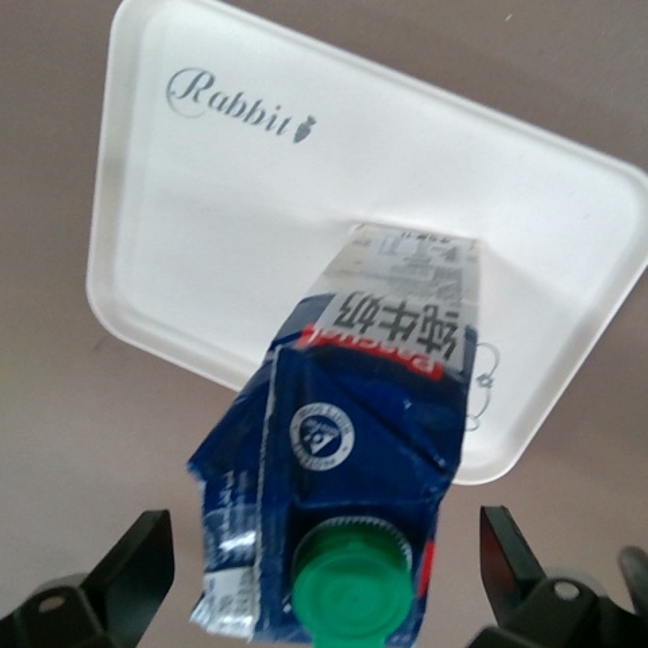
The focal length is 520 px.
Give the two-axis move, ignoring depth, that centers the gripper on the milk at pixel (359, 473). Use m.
Jog 0.010 m to the right and 0.026 m up.
